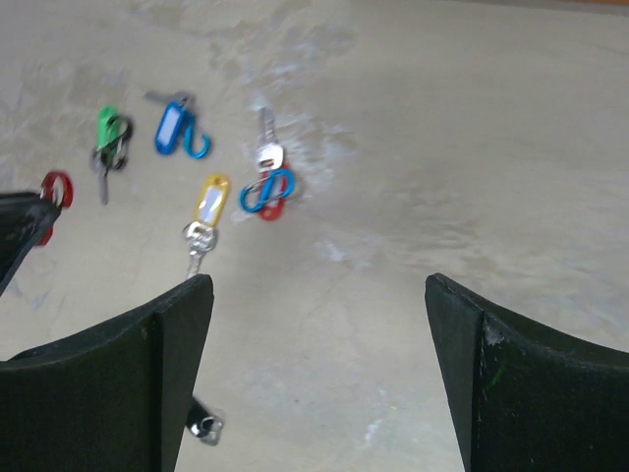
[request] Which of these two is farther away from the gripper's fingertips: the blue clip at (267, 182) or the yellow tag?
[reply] The yellow tag
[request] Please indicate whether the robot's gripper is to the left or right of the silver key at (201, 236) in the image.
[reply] Right
